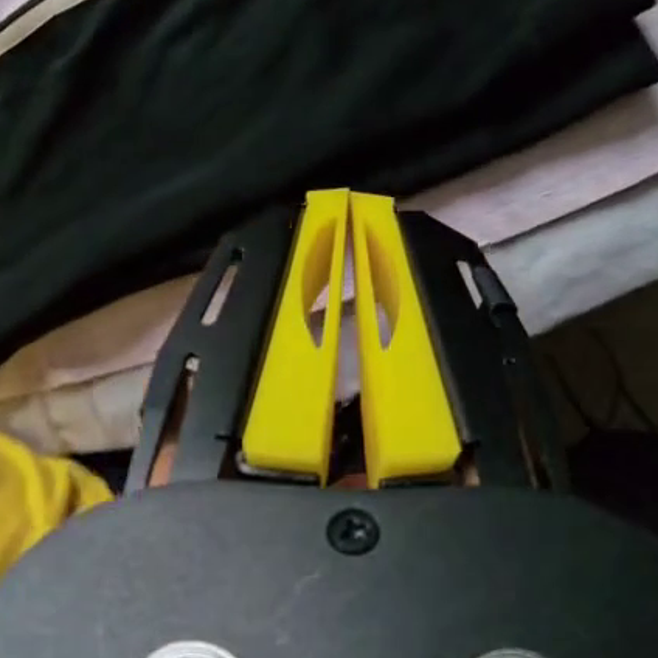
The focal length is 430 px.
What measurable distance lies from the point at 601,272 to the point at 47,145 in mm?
423

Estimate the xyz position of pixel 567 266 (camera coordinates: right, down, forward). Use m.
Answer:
(0.144, -0.031, 0.239)

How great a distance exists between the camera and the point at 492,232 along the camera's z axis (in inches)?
9.46

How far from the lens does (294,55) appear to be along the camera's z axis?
22.9 centimetres

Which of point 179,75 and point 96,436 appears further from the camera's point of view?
point 96,436

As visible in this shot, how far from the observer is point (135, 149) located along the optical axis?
27.5cm

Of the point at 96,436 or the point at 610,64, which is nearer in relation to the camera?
the point at 610,64

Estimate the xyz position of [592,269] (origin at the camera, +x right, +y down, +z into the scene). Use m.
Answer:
(0.160, -0.028, 0.236)

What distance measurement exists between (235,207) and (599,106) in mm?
230

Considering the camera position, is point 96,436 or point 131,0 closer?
point 131,0

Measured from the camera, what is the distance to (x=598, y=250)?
231 millimetres

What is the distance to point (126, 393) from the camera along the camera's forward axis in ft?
1.11

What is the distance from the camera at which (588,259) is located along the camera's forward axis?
0.23 m

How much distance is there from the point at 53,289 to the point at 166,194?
140 millimetres

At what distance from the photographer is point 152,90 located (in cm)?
26.1

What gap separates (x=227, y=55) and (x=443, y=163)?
0.16m

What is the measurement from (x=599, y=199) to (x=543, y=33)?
10.3 centimetres

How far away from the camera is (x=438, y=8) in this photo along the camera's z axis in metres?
0.20

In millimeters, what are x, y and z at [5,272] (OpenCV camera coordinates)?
(-299, -31, 341)

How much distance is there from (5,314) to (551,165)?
45.7 cm

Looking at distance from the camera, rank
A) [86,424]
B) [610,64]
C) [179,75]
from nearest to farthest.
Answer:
[610,64] → [179,75] → [86,424]

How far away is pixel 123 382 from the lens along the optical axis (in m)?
0.34

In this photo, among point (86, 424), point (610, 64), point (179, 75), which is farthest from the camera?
point (86, 424)
